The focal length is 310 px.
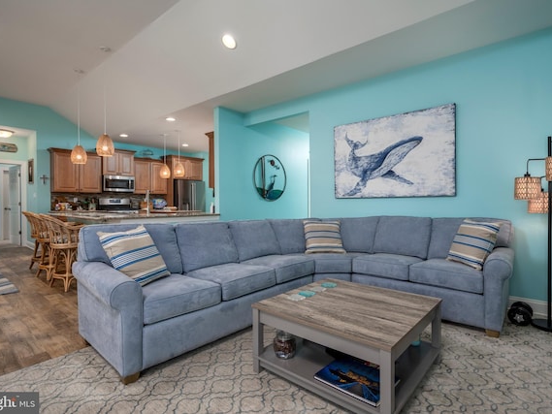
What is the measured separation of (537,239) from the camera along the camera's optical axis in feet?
9.38

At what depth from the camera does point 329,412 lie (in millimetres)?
1556

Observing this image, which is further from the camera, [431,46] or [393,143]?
[393,143]

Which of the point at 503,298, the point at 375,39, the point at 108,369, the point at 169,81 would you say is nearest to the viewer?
the point at 108,369

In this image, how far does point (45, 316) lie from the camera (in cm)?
294

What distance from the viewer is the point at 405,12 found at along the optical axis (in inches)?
100

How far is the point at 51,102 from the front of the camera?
651 centimetres

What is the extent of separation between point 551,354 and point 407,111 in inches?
105

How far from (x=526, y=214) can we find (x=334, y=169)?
2.21 metres

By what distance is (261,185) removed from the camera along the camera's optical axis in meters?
5.34

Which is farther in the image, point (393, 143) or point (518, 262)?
point (393, 143)

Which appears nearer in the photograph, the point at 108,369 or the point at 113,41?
the point at 108,369

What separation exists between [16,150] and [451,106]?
872 cm

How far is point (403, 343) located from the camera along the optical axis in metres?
1.46

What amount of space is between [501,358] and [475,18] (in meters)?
2.63

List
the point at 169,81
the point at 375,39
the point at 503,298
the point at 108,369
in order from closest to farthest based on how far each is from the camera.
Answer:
the point at 108,369 → the point at 503,298 → the point at 375,39 → the point at 169,81

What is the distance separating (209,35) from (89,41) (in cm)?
182

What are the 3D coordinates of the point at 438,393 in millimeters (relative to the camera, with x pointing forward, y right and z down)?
(1680, 890, 1021)

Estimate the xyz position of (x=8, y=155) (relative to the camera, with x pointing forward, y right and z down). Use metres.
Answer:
(7.12, -6.04, -1.16)

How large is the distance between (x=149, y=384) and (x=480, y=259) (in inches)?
103

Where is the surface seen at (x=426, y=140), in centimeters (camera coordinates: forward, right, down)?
(349, 171, -76)

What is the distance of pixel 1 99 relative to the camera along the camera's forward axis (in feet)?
20.5

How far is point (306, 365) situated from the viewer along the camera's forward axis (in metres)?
1.79
